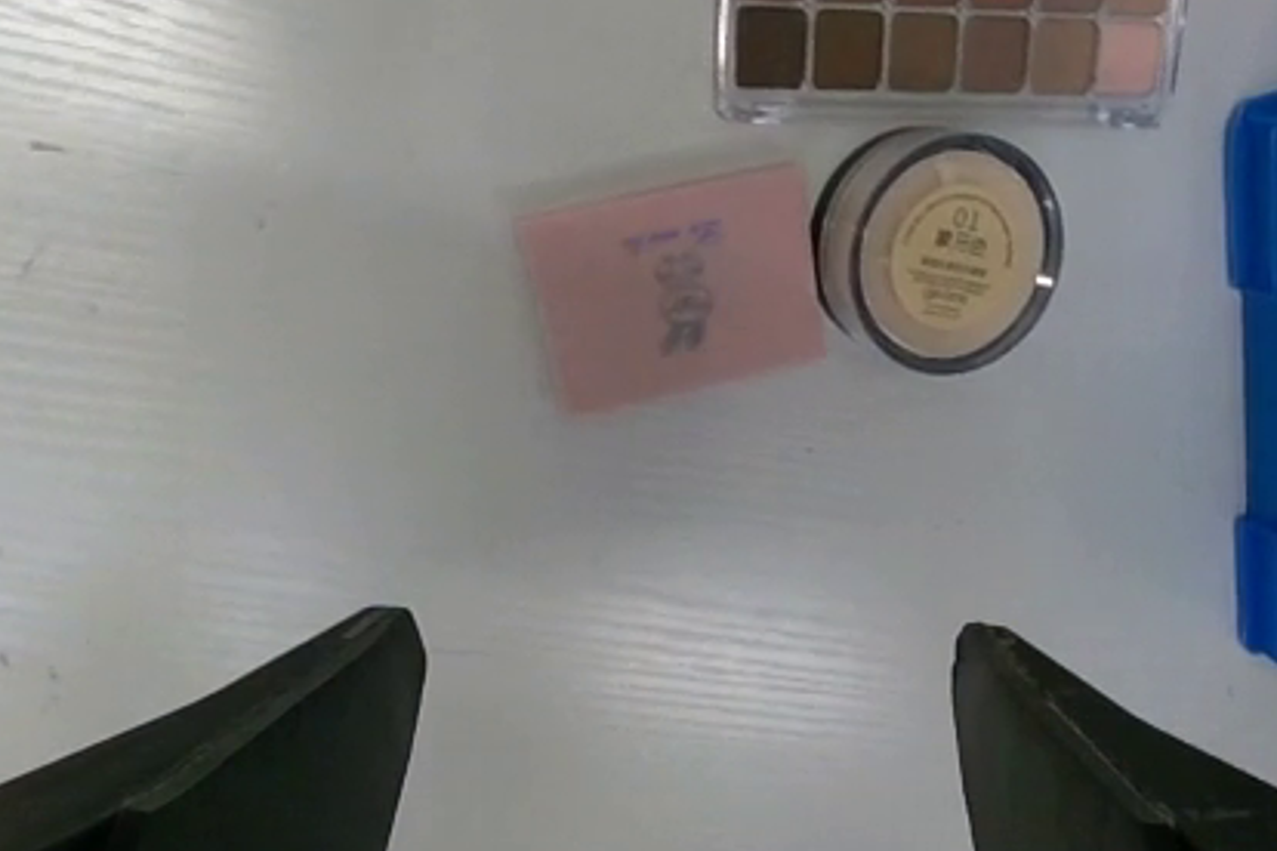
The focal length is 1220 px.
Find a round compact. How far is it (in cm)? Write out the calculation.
Location: (936, 232)
Opposite edges: (815, 249), (1059, 249)
Size in the image = 1059 - 815 = 244 px
Physical size ≈ 6.5 cm
Distance = focal length × physical size / size in the image = 1220 × 6.5 / 244 = 32.5 cm
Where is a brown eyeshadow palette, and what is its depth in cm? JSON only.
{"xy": [855, 4], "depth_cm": 30.2}
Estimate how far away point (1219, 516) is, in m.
0.401
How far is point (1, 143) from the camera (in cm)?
25.8
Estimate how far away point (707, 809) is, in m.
0.376
